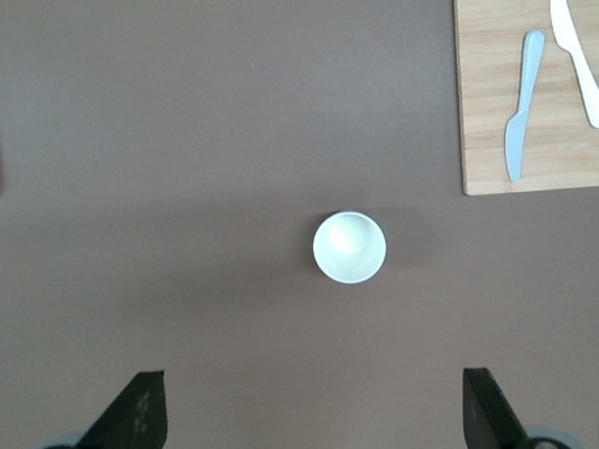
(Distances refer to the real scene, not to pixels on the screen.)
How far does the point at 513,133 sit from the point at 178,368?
0.503 metres

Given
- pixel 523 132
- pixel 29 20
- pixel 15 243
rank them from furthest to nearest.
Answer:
pixel 15 243, pixel 29 20, pixel 523 132

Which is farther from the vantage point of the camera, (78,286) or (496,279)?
(78,286)

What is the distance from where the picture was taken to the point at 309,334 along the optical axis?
2.111ft

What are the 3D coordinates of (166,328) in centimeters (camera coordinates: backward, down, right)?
(-65.7, 12.9, -16.4)

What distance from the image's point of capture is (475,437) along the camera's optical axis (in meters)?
0.135

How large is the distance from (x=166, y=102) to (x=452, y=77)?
1.114 ft

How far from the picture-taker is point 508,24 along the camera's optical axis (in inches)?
21.41

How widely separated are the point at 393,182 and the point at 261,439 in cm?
37.2

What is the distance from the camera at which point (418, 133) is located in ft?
1.930

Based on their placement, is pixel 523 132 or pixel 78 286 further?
pixel 78 286

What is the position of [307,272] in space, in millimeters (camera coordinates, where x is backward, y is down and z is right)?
(-630, 58, 11)

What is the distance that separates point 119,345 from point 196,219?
0.190 m

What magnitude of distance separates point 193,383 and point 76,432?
0.167m

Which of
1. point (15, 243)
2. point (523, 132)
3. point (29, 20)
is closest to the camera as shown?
point (523, 132)

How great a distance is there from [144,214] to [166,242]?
43 millimetres

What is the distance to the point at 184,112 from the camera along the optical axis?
60.8 centimetres

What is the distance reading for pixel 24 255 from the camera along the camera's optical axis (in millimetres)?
655

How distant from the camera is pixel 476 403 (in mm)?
131

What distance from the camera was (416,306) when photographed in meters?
0.625

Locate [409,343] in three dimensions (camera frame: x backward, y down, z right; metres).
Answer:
(-0.635, 0.150, 0.139)

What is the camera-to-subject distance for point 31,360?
67.9 centimetres
